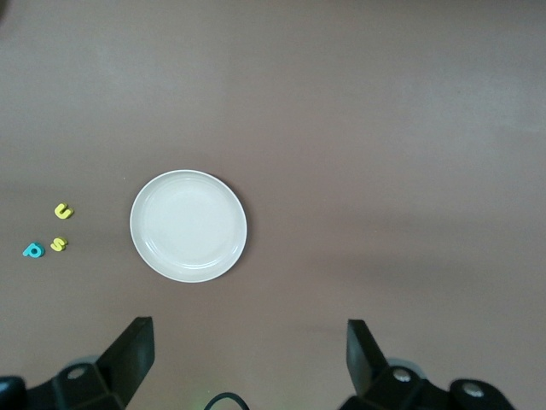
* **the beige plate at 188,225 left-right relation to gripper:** left
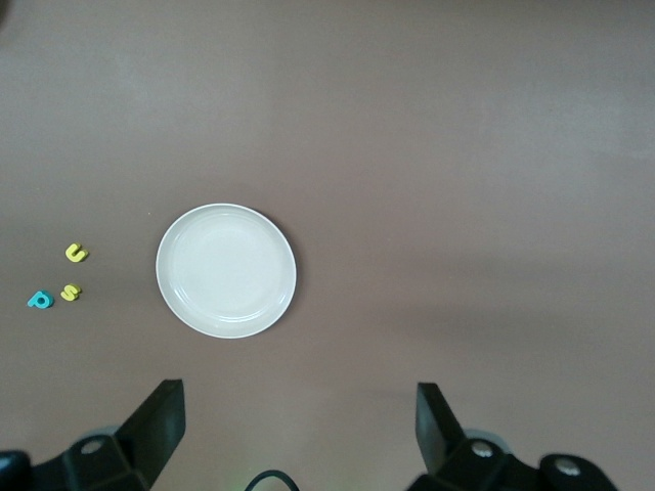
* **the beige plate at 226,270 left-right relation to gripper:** left
